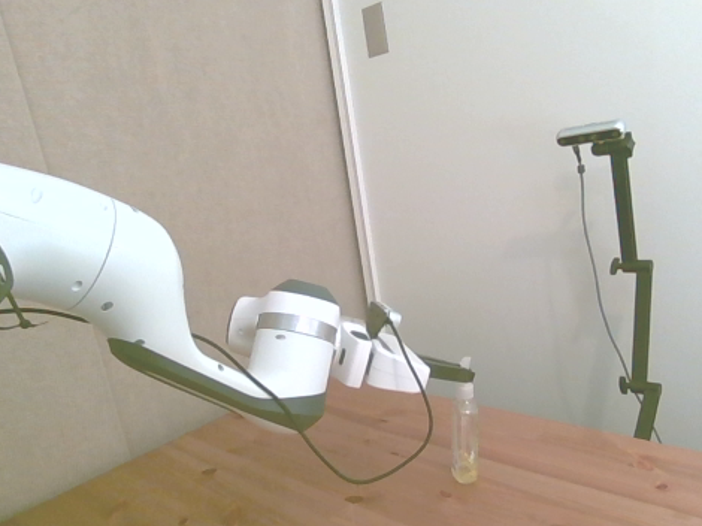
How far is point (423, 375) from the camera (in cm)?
75.2
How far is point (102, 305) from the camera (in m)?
0.51
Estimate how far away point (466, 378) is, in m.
0.86
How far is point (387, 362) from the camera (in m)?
0.74
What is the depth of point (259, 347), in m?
0.68
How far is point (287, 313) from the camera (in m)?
0.68
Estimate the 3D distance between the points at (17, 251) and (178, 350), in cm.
16.3
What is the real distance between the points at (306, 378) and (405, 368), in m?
0.14
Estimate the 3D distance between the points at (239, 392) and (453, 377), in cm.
34.1
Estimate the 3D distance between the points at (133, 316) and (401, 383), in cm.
33.7
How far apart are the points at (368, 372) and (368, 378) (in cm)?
0.8
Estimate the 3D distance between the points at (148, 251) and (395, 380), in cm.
34.1
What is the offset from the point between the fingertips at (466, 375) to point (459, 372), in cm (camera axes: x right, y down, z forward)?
-1.3, -0.6, -1.6
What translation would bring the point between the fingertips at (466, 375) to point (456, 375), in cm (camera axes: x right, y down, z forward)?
-1.7, -0.2, -1.7
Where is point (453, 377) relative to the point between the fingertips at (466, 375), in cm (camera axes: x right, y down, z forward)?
-2.2, 0.0, -1.9
